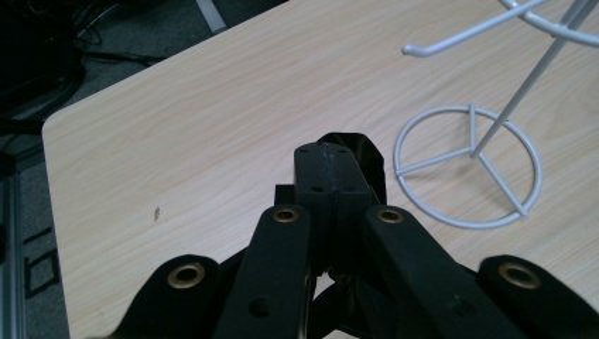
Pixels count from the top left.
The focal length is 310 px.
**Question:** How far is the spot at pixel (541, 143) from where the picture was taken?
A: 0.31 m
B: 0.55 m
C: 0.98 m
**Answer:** A

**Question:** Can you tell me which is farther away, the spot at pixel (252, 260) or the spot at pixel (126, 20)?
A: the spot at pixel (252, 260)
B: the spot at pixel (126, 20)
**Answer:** B

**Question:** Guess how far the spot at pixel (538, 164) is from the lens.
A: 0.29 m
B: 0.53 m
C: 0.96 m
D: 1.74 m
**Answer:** A

